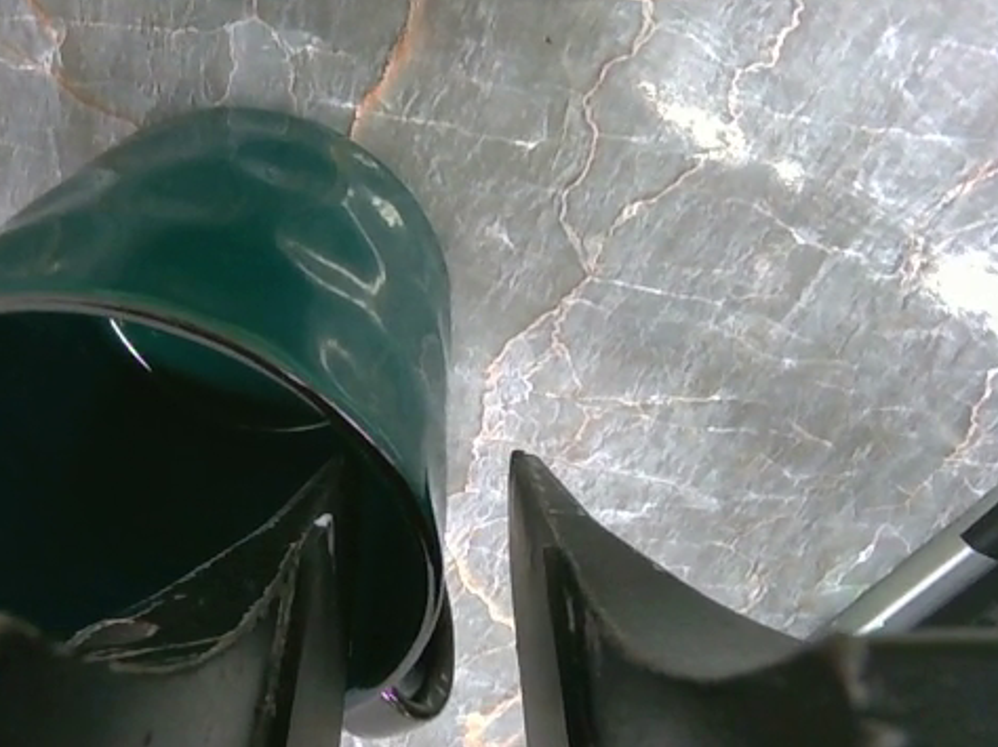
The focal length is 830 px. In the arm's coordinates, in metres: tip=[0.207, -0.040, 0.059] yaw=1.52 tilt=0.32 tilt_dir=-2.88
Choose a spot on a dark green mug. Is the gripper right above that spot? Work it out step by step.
Dark green mug: at (209, 320)
Where the gripper would land: (434, 469)
Error right in the image: about -0.021 m
Error up in the image: about 0.051 m
Image right, in the arm's axes = (cos(yaw), sin(yaw)) = (cos(1.52), sin(1.52)) = (0.051, 0.999)
Image up, in the arm's axes = (-sin(yaw), cos(yaw)) = (-0.999, 0.051)
Move = error right * image right + error up * image up = -0.021 * (0.051, 0.999) + 0.051 * (-0.999, 0.051) = (-0.052, -0.018) m
Target = tip + move = (0.207, -0.040) + (-0.052, -0.018) = (0.155, -0.058) m
Length of the move = sqrt((-0.052)^2 + (-0.018)^2) = 0.055 m
Lined up (within 0.02 m)? 0.055 >= 0.02, so no
